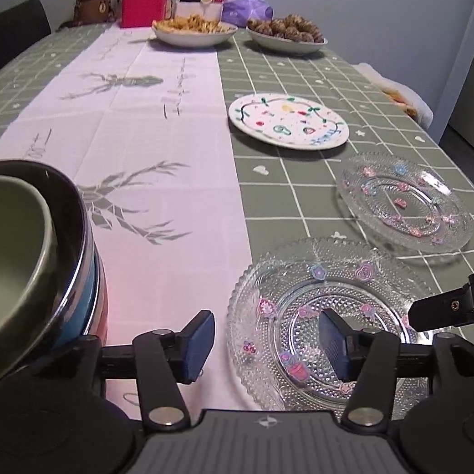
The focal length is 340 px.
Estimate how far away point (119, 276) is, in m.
0.214
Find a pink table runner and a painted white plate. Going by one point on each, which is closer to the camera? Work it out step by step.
Pink table runner: at (138, 151), depth ≈ 32.3 cm
Painted white plate: at (288, 120), depth ≈ 40.5 cm
Depths: 32.3 < 40.5
Closer to the camera: pink table runner
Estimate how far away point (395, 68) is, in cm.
124.4
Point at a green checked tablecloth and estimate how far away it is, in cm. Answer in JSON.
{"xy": [349, 91], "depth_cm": 54.2}
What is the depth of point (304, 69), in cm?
60.3
